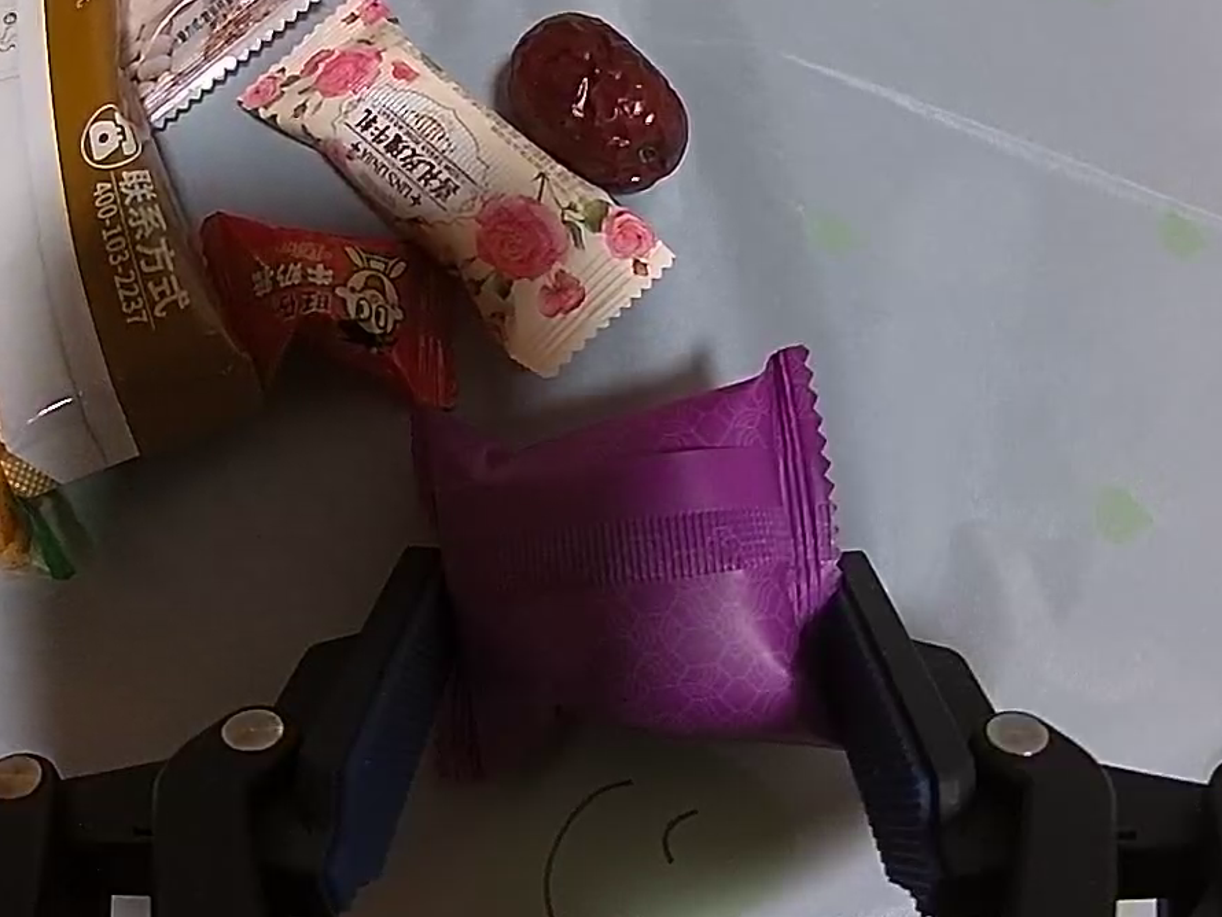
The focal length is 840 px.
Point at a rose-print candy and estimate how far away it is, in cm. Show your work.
Position in the image: (474, 183)
Edges: (403, 236), (508, 124)
Size in the image = √((508 − 403)² + (236 − 124)²) = 154 px
Actual size ≈ 2.4 cm
Distance = focal length × actual size / size in the image = 840 × 2.4 / 154 = 13.1 cm
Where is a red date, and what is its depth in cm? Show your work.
Position in the image: (597, 100)
Edges: (554, 158), (640, 51)
Size in the image = √((640 − 554)² + (158 − 51)²) = 137 px
Actual size ≈ 2.2 cm
Distance = focal length × actual size / size in the image = 840 × 2.2 / 137 = 13.5 cm
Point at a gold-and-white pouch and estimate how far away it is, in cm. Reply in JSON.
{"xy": [76, 155], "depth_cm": 10.9}
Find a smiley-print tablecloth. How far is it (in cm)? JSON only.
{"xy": [1064, 210], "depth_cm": 14.5}
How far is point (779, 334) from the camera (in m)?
0.132
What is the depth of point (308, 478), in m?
0.118
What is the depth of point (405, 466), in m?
0.121
